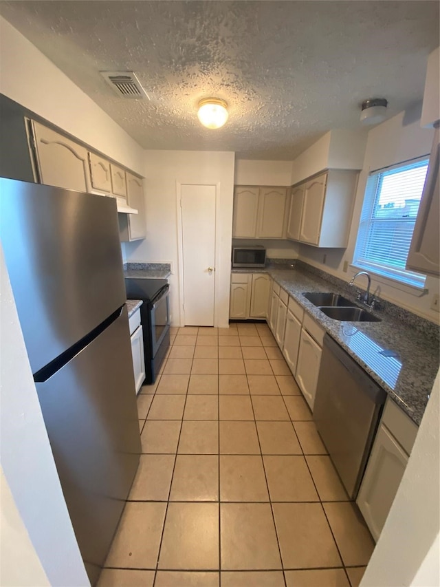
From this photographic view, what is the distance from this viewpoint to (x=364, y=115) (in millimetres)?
1688

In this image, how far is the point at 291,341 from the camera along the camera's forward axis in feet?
7.79

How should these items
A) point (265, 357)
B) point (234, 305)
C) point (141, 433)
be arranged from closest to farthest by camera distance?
1. point (141, 433)
2. point (265, 357)
3. point (234, 305)

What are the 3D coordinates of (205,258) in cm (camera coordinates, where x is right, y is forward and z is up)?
(-20, 327, 50)

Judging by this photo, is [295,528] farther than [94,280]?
Yes

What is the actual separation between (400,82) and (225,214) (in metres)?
1.98

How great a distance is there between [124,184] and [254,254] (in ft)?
6.40

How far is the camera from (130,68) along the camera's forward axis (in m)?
1.35

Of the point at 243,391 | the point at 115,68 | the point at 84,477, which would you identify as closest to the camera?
the point at 84,477

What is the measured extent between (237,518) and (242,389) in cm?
103

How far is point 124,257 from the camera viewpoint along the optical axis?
10.3ft

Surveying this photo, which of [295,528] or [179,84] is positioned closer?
[295,528]

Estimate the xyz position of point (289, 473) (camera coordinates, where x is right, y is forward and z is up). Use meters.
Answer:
(0.46, 1.50, -1.19)

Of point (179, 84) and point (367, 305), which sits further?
point (367, 305)

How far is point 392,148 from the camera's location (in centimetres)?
190

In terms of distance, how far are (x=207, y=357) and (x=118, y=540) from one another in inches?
66.9

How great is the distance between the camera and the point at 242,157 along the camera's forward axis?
3.21 metres

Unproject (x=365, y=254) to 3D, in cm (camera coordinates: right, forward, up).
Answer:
(144, 225, 38)

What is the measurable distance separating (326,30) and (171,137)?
181 cm

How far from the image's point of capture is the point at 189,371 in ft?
8.14

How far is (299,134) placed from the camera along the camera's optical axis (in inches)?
90.5

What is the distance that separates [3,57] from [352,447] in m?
2.58

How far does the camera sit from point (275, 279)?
9.79ft
